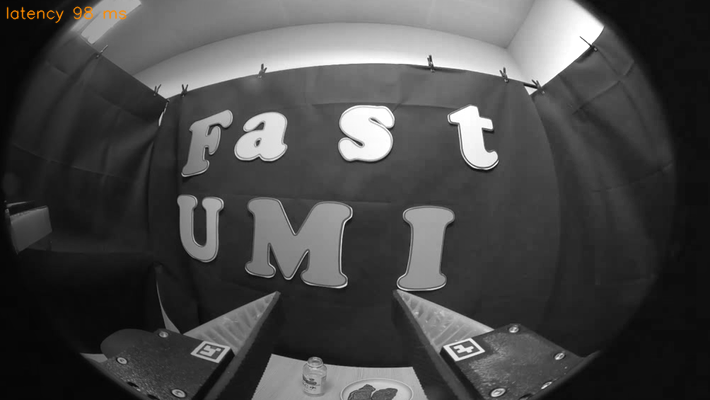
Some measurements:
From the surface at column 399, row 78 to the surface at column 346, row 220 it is 25.8 inches.
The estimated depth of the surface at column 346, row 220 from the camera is 27.4 inches.
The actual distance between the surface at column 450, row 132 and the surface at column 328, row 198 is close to 19.6 inches.
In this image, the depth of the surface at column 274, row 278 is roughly 27.3 inches.
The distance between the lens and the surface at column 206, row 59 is 45.5 inches.
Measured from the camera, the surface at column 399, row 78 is 30.4 inches away.
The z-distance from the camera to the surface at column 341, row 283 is 26.4 inches.
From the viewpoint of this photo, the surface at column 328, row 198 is 28.0 inches away.
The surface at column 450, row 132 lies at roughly 28.1 inches from the camera.
